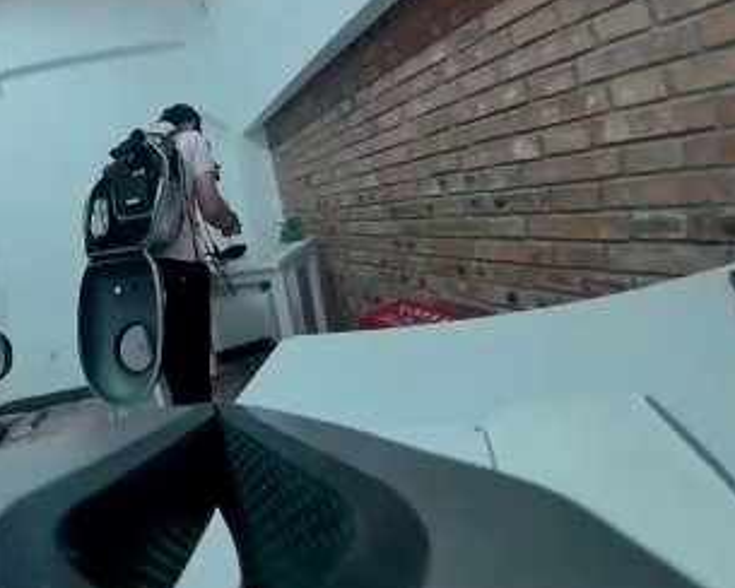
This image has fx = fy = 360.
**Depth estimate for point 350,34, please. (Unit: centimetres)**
100.3 cm

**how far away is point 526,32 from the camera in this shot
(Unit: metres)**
0.684 m

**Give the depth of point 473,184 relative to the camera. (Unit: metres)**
0.966 m

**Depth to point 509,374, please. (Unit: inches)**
15.5 in

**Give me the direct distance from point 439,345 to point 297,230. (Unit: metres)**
1.320 m

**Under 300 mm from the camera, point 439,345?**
Nope

